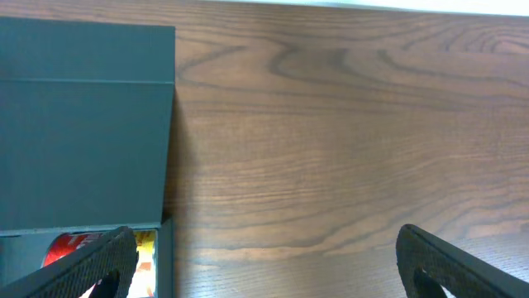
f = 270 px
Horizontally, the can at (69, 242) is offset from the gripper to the left.
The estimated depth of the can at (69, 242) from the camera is 25.9 centimetres.
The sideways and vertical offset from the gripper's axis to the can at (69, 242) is 18.9 centimetres to the left and 12.1 centimetres down.
